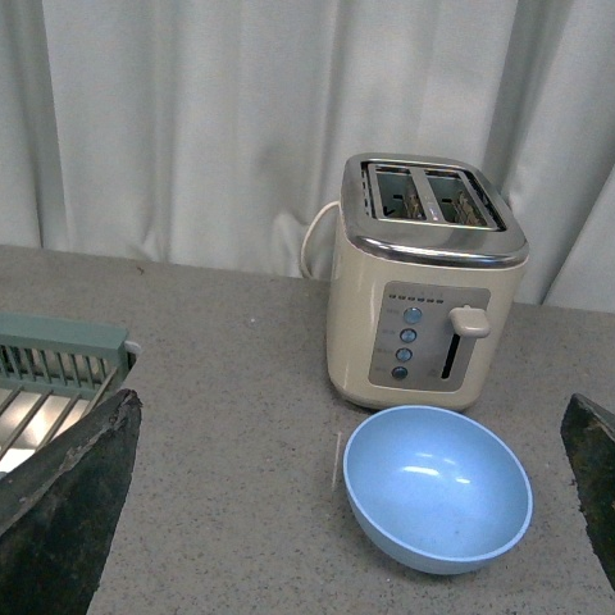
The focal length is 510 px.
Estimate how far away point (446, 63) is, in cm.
52.9
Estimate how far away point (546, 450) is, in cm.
46.8
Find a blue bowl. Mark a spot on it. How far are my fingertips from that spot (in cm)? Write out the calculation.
Where the fingertips would meet: pixel (351, 407), depth ≈ 10.2 cm
Blue bowl: pixel (437, 484), depth ≈ 42.1 cm
Ahead = object depth - fingertip depth = 42.1 - 10.2 = 31.9 cm
Right of the fingertips ≈ 10.4 cm
Down from the fingertips ≈ 12.2 cm
Total distance = √(ahead² + right² + down²) = √(31.9² + 10.4² + 12.2²) = 35.7 cm
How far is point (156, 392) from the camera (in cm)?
49.8
